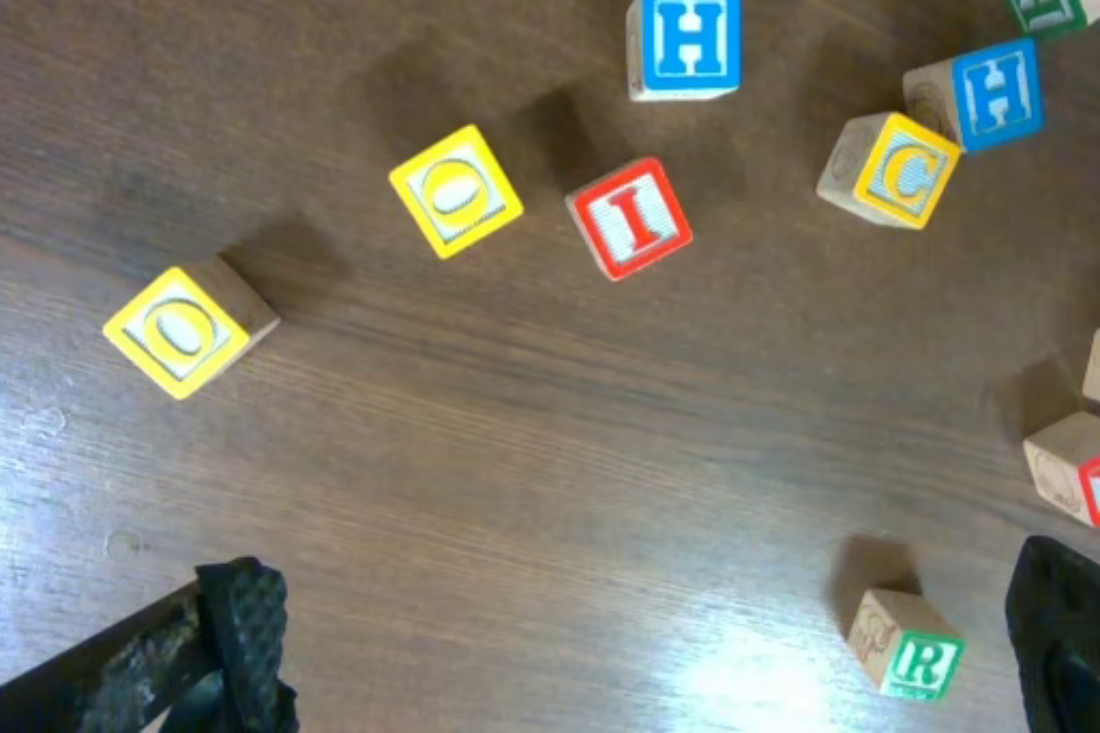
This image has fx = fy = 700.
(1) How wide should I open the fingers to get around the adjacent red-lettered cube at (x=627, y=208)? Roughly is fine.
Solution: 3 cm
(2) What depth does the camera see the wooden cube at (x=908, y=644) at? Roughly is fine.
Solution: 27 cm
